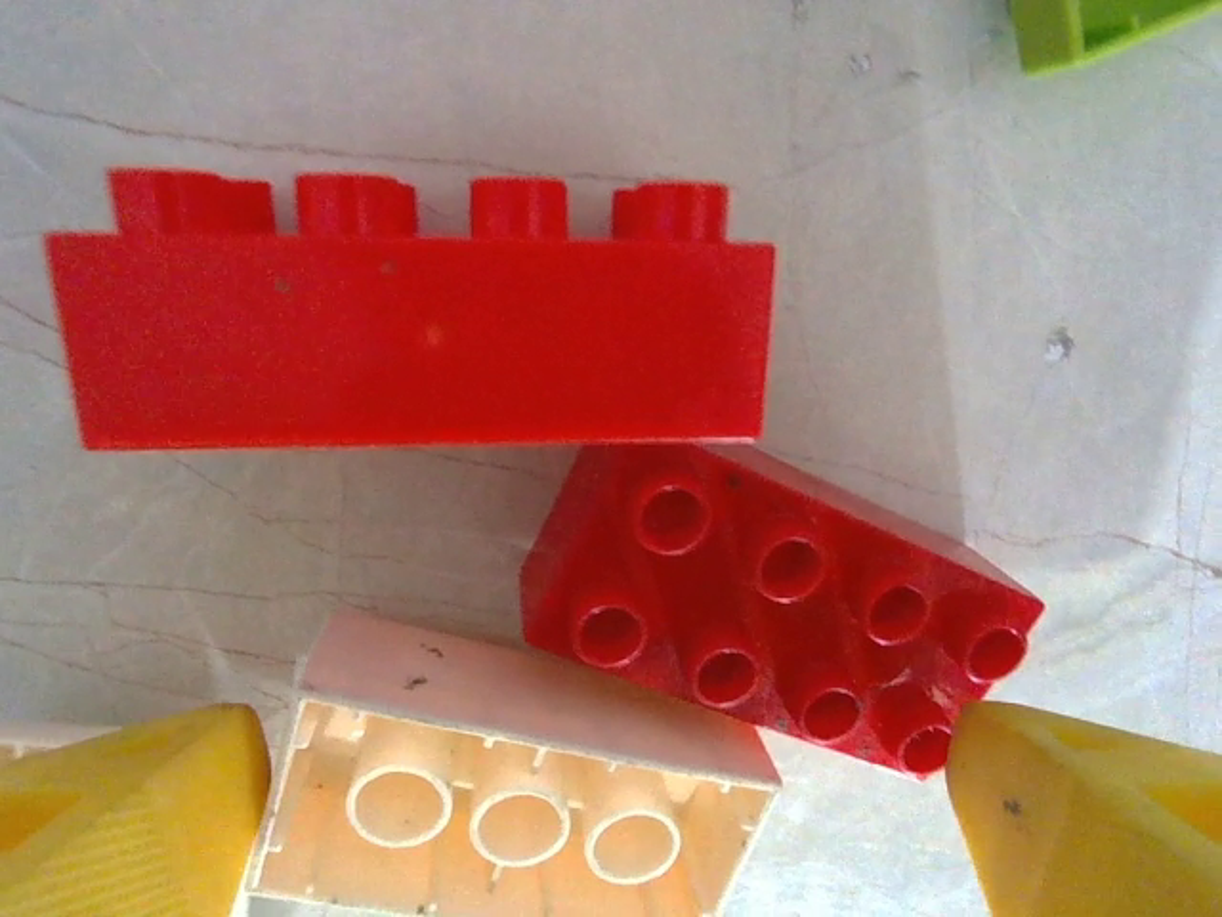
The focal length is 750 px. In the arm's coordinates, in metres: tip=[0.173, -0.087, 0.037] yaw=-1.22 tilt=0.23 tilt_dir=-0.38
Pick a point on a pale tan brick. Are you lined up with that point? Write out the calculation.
Pale tan brick: pixel (516, 803)
Where the gripper would land: (602, 731)
Gap right in the image ≈ -0.011 m
Gap up in the image ≈ -0.013 m
Image right, in the arm's axes = (cos(yaw), sin(yaw)) = (cos(-1.22), sin(-1.22)) = (0.344, -0.939)
Image up, in the arm's axes = (-sin(yaw), cos(yaw)) = (0.939, 0.344)
Move = gap right × image right + gap up × image up = -0.011 × (0.344, -0.939) + (-0.013) × (0.939, 0.344) = (-0.016, 0.006) m
Goal = tip + move = (0.173, -0.087) + (-0.016, 0.006) = (0.157, -0.081) m
Distance to move = √((-0.016)² + 0.006²) = 0.017 m
Lined up (within 0.02 m)? 0.017 < 0.02, so yes
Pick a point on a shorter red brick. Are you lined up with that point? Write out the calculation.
Shorter red brick: pixel (783, 621)
Where the gripper would land: (602, 731)
Gap right in the image ≈ 0.025 m
Gap up in the image ≈ 0.012 m
Image right, in the arm's axes = (cos(yaw), sin(yaw)) = (cos(-1.22), sin(-1.22)) = (0.344, -0.939)
Image up, in the arm's axes = (-sin(yaw), cos(yaw)) = (0.939, 0.344)
Move = gap right × image right + gap up × image up = 0.025 × (0.344, -0.939) + 0.012 × (0.939, 0.344) = (0.020, -0.019) m
Goal = tip + move = (0.173, -0.087) + (0.020, -0.019) = (0.193, -0.106) m
Distance to move = √(0.020² + (-0.019)²) = 0.028 m
Lined up (within 0.02 m)? 0.028 ≥ 0.02, so no
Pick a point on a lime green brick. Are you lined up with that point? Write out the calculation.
Lime green brick: pixel (1108, 29)
Where the gripper would land: (602, 731)
Gap right in the image ≈ 0.059 m
Gap up in the image ≈ 0.083 m
Image right, in the arm's axes = (cos(yaw), sin(yaw)) = (cos(-1.22), sin(-1.22)) = (0.344, -0.939)
Image up, in the arm's axes = (-sin(yaw), cos(yaw)) = (0.939, 0.344)
Move = gap right × image right + gap up × image up = 0.059 × (0.344, -0.939) + 0.083 × (0.939, 0.344) = (0.098, -0.027) m
Goal = tip + move = (0.173, -0.087) + (0.098, -0.027) = (0.271, -0.114) m
Distance to move = √(0.098² + (-0.027)²) = 0.102 m
Lined up (within 0.02 m)? 0.102 ≥ 0.02, so no
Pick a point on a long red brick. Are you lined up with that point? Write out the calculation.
Long red brick: pixel (411, 344)
Where the gripper would land: (602, 731)
Gap right in the image ≈ -0.018 m
Gap up in the image ≈ 0.051 m
Image right, in the arm's axes = (cos(yaw), sin(yaw)) = (cos(-1.22), sin(-1.22)) = (0.344, -0.939)
Image up, in the arm's axes = (-sin(yaw), cos(yaw)) = (0.939, 0.344)
Move = gap right × image right + gap up × image up = -0.018 × (0.344, -0.939) + 0.051 × (0.939, 0.344) = (0.042, 0.034) m
Goal = tip + move = (0.173, -0.087) + (0.042, 0.034) = (0.215, -0.053) m
Distance to move = √(0.042² + 0.034²) = 0.054 m
Lined up (within 0.02 m)? 0.054 ≥ 0.02, so no
